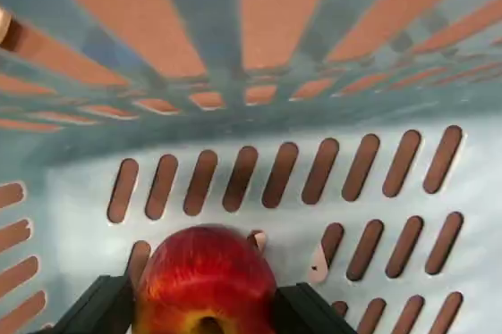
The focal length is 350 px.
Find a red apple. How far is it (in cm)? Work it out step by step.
Location: (203, 271)
Edges: (135, 305), (269, 305)
Span in the image = 269 − 135 = 134 px
True span ≈ 5.3 cm
Depth = focal length × true span / span in the image = 350 × 5.3 / 134 = 13.8 cm
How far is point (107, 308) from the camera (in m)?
0.11
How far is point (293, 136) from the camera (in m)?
0.18
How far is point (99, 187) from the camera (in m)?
0.19
